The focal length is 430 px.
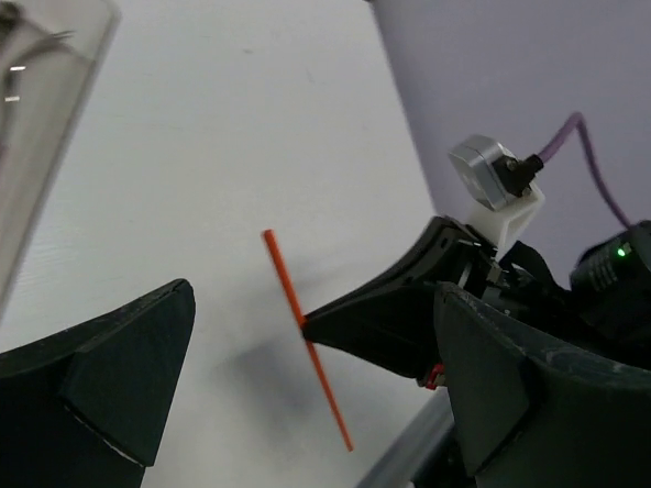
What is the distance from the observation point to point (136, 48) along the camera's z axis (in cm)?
36.2

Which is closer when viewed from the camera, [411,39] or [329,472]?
[329,472]

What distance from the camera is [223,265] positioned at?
1.246 feet

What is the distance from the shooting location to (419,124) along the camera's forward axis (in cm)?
83.8

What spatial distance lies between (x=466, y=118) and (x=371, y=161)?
0.265 m

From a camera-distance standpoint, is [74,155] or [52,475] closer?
[52,475]

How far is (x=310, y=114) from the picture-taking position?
54.6 centimetres

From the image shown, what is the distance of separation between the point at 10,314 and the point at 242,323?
6.85 inches

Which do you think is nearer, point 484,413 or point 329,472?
point 484,413

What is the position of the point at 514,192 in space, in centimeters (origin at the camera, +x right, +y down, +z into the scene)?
(11.2, -3.0, 25.6)

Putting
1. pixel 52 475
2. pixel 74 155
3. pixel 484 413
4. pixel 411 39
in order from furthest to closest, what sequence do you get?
pixel 411 39
pixel 74 155
pixel 484 413
pixel 52 475

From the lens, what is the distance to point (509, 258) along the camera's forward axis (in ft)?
0.904

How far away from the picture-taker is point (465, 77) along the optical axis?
77.8cm

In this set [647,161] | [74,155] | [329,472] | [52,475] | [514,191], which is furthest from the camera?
[647,161]

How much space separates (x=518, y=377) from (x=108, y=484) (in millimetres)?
90

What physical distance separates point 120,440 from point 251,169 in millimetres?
359

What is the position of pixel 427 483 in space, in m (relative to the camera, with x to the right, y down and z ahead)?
(0.125, 0.294, 0.528)

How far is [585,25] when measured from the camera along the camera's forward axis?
66.7 centimetres

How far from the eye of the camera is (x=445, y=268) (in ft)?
0.859

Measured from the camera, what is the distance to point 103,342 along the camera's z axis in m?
0.092

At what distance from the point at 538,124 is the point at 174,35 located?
60.0 centimetres

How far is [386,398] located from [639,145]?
0.546 meters

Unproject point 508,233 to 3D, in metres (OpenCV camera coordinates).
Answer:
(0.112, -0.006, 0.263)
